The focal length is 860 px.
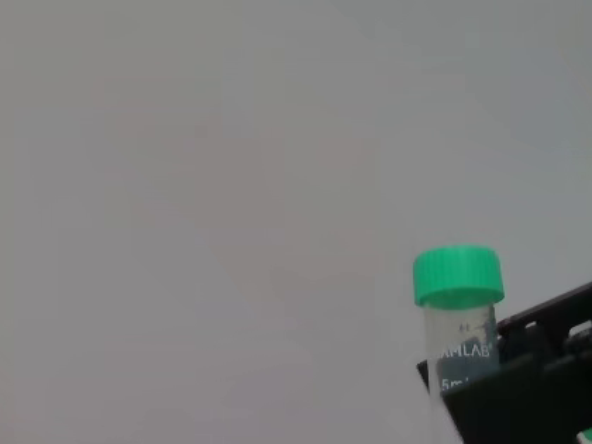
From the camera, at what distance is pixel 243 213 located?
0.44 meters

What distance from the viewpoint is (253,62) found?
457 mm

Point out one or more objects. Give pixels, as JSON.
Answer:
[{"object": "tube", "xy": [457, 292]}]

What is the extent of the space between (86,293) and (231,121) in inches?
4.73

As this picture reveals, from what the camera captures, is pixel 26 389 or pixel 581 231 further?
pixel 581 231

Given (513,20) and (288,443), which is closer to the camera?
(288,443)

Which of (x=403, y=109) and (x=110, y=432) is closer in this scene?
(x=110, y=432)

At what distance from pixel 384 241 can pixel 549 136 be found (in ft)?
0.56

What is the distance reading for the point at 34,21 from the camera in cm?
38.9

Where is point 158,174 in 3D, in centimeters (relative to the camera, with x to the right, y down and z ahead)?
(-6.6, -2.3, 41.3)

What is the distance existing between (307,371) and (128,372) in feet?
0.32

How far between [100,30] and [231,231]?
117 mm

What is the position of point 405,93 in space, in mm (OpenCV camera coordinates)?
(66, -77, 518)

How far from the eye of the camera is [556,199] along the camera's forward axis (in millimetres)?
579

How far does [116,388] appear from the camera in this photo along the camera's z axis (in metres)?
0.38

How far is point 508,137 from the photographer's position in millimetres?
564

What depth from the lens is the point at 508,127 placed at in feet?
1.86

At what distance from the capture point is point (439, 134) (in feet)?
1.74
